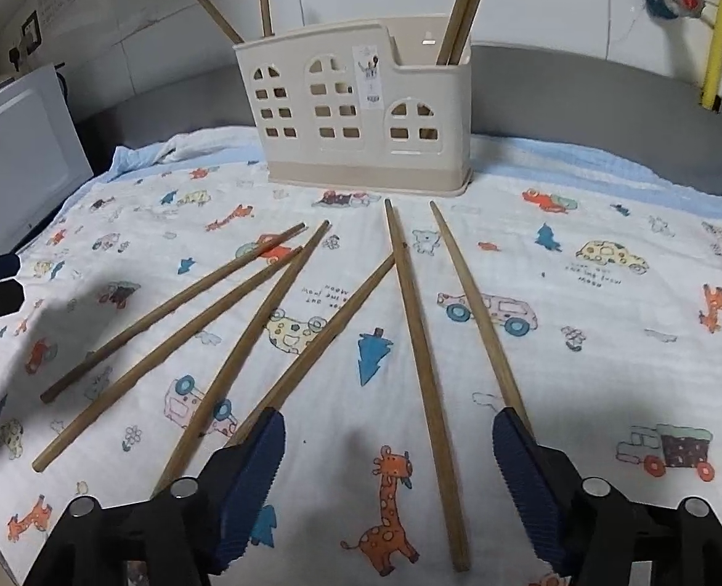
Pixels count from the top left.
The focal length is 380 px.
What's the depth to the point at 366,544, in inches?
Close to 4.8 in.
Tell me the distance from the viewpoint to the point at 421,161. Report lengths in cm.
About 28.2 cm.
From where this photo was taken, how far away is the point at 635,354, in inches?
About 6.3 in.
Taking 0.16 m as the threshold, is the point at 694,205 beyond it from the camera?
Yes.
